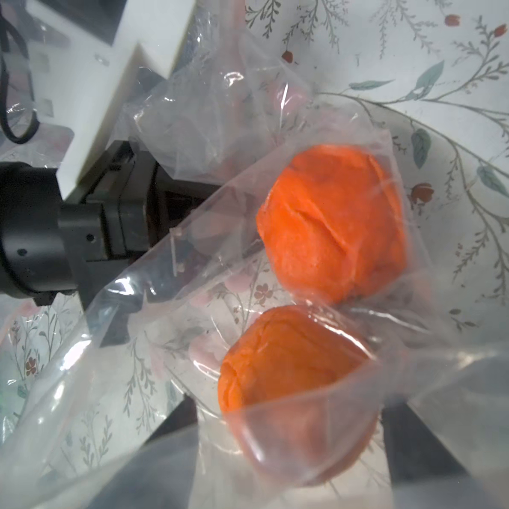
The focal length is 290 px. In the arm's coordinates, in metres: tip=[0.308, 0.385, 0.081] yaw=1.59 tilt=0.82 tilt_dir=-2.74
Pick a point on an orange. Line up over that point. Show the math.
Orange: at (328, 218)
Going straight down, the gripper lands at: (342, 387)
Gap right in the image ≈ 0.010 m, ignoring height (the point only appears left of the landing spot because of the viewpoint)
Gap up in the image ≈ 0.067 m
Image right, in the arm's axes = (cos(yaw), sin(yaw)) = (cos(1.59), sin(1.59)) = (-0.019, 1.000)
Image up, in the arm's axes = (-sin(yaw), cos(yaw)) = (-1.000, -0.019)
Move = gap right × image right + gap up × image up = 0.010 × (-0.019, 1.000) + 0.067 × (-1.000, -0.019) = (-0.067, 0.009) m
Goal = tip + move = (0.308, 0.385) + (-0.067, 0.009) = (0.241, 0.394) m
Length of the move = √((-0.067)² + 0.009²) = 0.068 m
Lined up before the move (within 0.02 m)? 0.068 ≥ 0.02, so no
